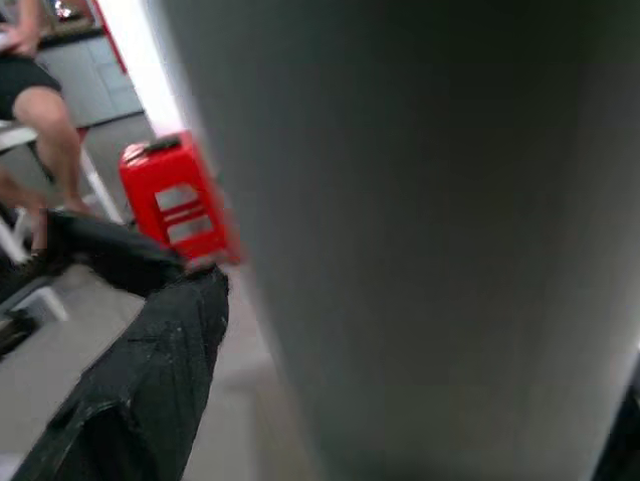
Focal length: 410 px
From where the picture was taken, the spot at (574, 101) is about 1.4 in away.
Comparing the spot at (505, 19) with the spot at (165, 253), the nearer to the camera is the spot at (505, 19).
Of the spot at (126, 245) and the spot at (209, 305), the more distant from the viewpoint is the spot at (126, 245).
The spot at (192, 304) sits 3.3 in from the camera.
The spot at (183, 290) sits 3.5 in from the camera.
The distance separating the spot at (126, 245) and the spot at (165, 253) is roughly 0.7 in.
